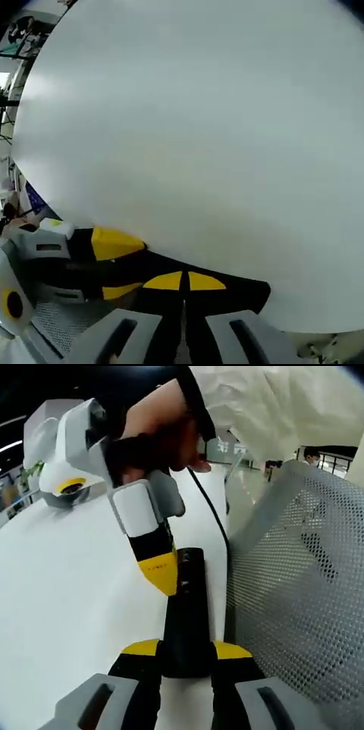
**distance from camera to the white counter @ 51,594?
1. 11 cm 2. 15 cm**
2

**distance from camera to the point at 228,451?
1. 476 cm 2. 904 cm 3. 1717 cm**
1

**distance from camera to the black remote control @ 186,616?
1. 9 cm 2. 12 cm**
2

**distance from camera to the point at 159,566?
1. 36 cm 2. 20 cm 3. 6 cm 4. 11 cm**
4

